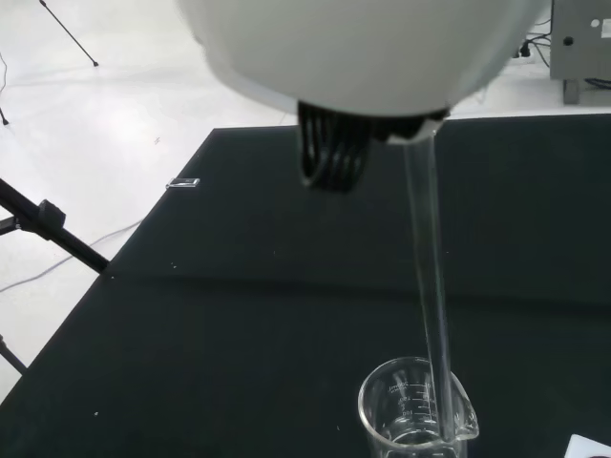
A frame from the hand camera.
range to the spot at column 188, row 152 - 231.0 cm.
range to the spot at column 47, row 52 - 354.4 cm.
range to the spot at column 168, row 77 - 292.5 cm.
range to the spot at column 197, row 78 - 284.9 cm.
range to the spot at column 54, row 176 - 235.7 cm.
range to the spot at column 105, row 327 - 61.4 cm.
